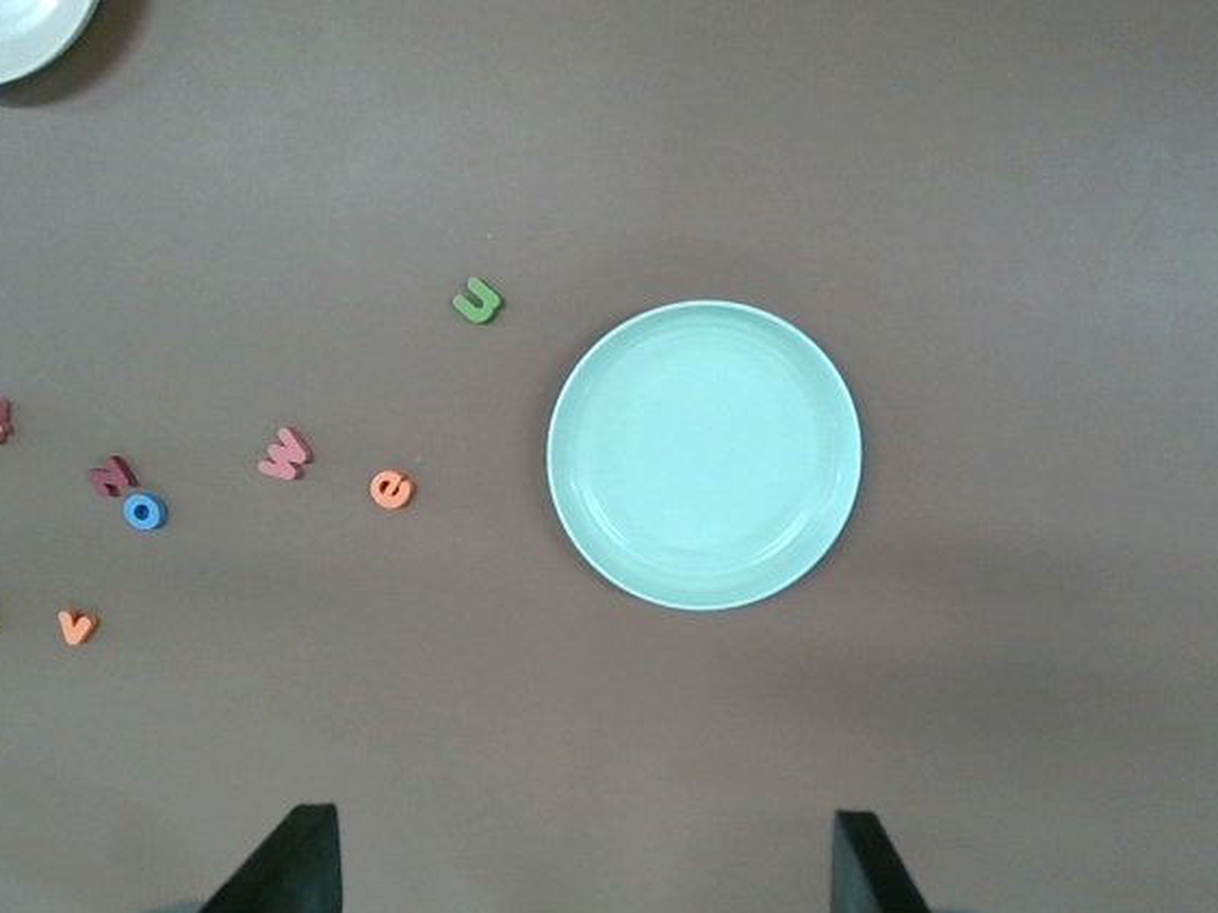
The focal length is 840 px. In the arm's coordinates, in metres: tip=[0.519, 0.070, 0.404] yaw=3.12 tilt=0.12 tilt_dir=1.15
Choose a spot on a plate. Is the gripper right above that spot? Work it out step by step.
Plate: at (703, 434)
Spot straight below the gripper: (654, 479)
Error right in the picture ~ 0.032 m
Error up in the picture ~ 0.029 m
Picture right, in the arm's axes = (cos(yaw), sin(yaw)) = (cos(3.12), sin(3.12)) = (-1.000, 0.022)
Picture up, in the arm's axes = (-sin(yaw), cos(yaw)) = (-0.022, -1.000)
Move = error right * picture right + error up * picture up = 0.032 * (-1.000, 0.022) + 0.029 * (-0.022, -1.000) = (-0.033, -0.028) m
New position = tip + move = (0.519, 0.070) + (-0.033, -0.028) = (0.486, 0.042) m
Distance to move = sqrt((-0.033)**2 + (-0.028)**2) = 0.043 m
Lined up (within 0.02 m)? 0.043 >= 0.02, so no
